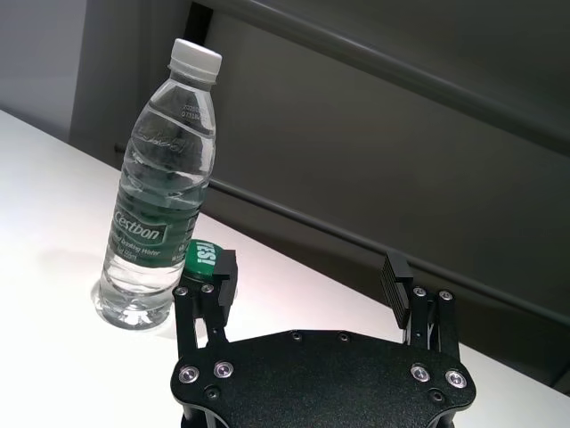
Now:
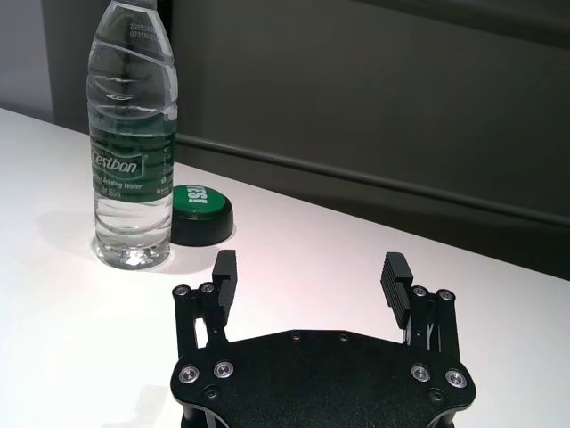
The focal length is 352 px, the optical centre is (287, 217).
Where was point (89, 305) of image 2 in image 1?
[77, 368]
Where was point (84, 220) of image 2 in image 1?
[90, 263]
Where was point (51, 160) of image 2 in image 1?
[68, 182]
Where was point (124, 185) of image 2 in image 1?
[142, 249]
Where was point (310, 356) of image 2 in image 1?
on the gripper
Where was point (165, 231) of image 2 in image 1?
[171, 294]
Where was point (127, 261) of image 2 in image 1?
[126, 319]
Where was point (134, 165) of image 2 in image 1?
[156, 232]
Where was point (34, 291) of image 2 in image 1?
[23, 343]
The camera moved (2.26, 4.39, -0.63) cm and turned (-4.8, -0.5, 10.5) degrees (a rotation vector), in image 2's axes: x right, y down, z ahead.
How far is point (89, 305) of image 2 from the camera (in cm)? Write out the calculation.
Same point in image 1: (77, 368)
Lens distortion: small
Corrected for the turn = (77, 368) rotated by (4.8, 0.5, -10.5) degrees = (116, 367)
Disparity in y = 367 − 305 = 62 px
Pixels from centre = 367 − 217 = 150 px
Depth = (focal length × move down − pixels from centre × move ahead) / disparity = (352 × 4.39 − 150 × (-0.63)) / 62 = (1545.28 − (-94.5)) / 62 = 1639.78 / 62 = 26.4 cm
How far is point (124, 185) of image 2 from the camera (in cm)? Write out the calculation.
Same point in image 1: (142, 249)
Lens distortion: small
Corrected for the turn = (142, 249) rotated by (4.8, 0.5, -10.5) degrees = (152, 245)
Disparity in y = 245 − 185 = 60 px
Pixels from centre = 245 − 217 = 28 px
Depth = (focal length × move down − pixels from centre × move ahead) / disparity = (352 × 4.39 − 28 × (-0.63)) / 60 = (1545.28 − (-17.64)) / 60 = 1562.92 / 60 = 26.0 cm
